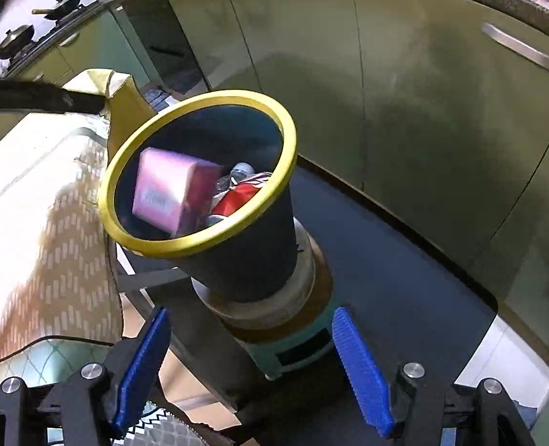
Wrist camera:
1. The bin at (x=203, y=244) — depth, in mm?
about 244 mm
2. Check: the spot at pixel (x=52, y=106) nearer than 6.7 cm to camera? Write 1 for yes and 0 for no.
0
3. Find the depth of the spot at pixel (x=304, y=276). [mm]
about 495 mm
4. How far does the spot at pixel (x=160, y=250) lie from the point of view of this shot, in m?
about 0.247 m
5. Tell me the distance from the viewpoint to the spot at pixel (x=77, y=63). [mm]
about 1356 mm
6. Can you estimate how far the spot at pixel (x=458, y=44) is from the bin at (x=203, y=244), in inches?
about 19.0 in
